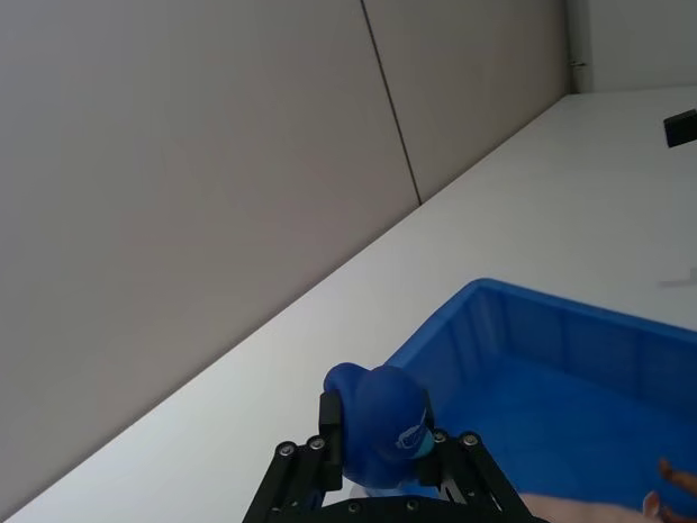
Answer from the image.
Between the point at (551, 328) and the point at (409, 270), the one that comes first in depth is the point at (551, 328).
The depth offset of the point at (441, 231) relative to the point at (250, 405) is 14 cm.
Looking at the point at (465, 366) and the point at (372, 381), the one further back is the point at (465, 366).
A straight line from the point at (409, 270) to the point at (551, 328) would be 21 cm long.
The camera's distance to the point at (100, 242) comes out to 40 cm.
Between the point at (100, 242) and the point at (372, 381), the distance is 35 cm.
